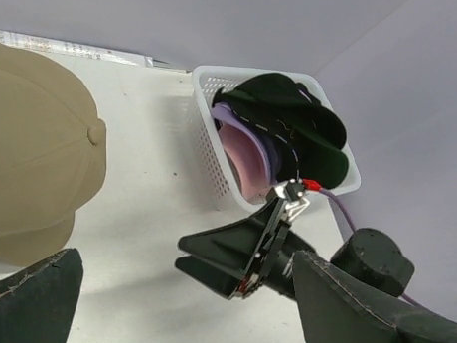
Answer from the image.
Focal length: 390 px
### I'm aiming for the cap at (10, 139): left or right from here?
left

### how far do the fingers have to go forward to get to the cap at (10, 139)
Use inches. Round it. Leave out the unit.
7

